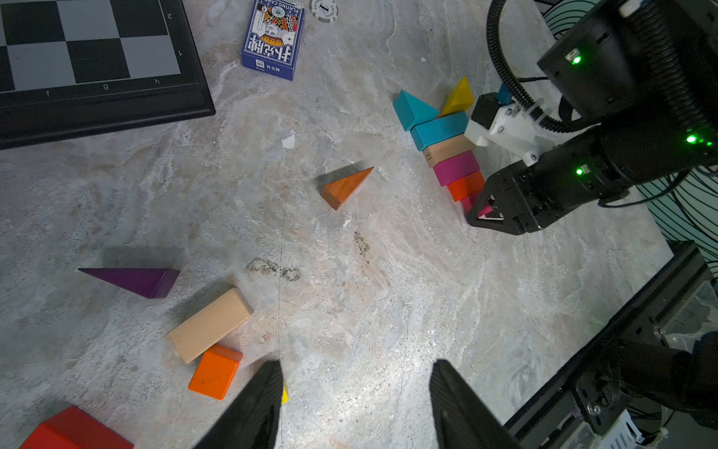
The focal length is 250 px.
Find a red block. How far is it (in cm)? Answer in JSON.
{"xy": [71, 431], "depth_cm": 18.3}
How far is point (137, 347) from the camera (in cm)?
22.1
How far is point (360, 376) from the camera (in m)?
0.265
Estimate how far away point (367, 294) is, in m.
0.284
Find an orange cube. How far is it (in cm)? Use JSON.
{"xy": [210, 382], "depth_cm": 20.6}
